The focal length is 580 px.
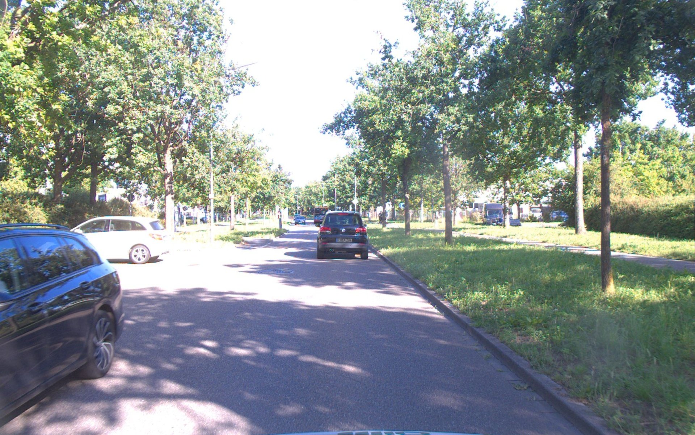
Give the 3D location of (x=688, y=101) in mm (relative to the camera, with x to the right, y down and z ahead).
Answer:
(9906, -3170, 17269)

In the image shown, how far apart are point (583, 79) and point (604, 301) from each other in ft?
11.4

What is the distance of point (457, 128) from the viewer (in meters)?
19.1

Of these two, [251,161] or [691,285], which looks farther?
[251,161]

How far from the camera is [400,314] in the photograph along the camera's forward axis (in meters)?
9.21

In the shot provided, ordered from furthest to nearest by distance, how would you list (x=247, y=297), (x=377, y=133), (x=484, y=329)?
(x=377, y=133) → (x=247, y=297) → (x=484, y=329)

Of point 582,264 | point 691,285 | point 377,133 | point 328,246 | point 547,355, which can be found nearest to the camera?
point 547,355

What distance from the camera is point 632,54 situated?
915 cm

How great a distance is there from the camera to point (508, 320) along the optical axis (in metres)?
7.55

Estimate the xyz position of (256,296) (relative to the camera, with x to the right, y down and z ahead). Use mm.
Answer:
(-1830, 1493, 11067)

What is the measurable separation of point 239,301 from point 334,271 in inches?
223

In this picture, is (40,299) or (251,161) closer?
(40,299)

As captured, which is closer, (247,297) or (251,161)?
(247,297)

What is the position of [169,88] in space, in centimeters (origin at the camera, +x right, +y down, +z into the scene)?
(-779, -508, 2478)

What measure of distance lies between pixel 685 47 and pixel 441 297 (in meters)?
5.29

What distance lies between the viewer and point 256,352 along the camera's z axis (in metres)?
6.73

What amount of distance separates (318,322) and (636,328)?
13.8ft

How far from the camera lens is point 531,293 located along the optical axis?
9.46 metres

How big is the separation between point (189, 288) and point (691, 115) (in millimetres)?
15813

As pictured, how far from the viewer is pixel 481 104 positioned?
2054 centimetres

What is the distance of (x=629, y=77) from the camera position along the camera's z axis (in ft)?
31.5

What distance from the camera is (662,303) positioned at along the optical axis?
25.1ft

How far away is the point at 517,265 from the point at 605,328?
7.27 meters
